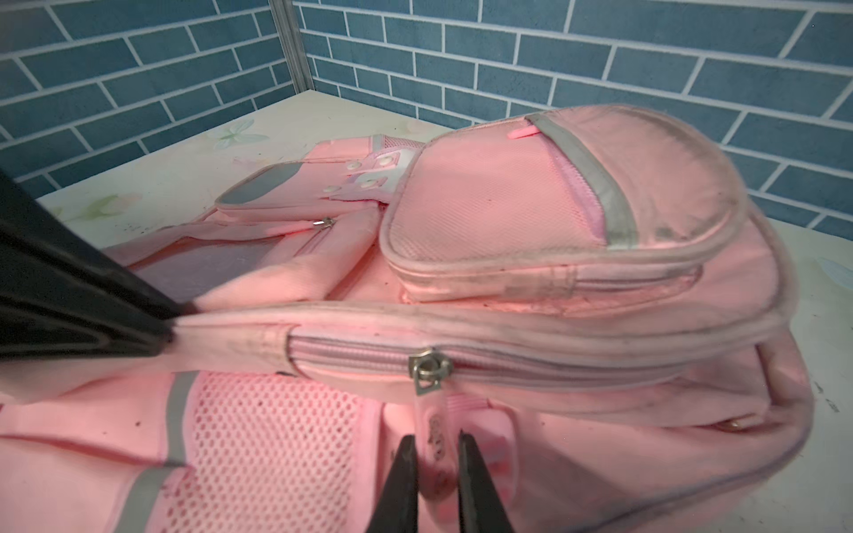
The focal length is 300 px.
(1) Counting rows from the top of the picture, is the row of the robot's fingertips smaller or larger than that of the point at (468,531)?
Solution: The row number is smaller for the robot's fingertips.
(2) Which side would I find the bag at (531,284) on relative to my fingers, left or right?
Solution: Right!
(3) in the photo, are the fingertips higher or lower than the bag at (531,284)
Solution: In the photo, the fingertips appear lower than the bag at (531,284).
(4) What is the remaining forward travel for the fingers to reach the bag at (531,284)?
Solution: 3.0 cm along the approach axis.
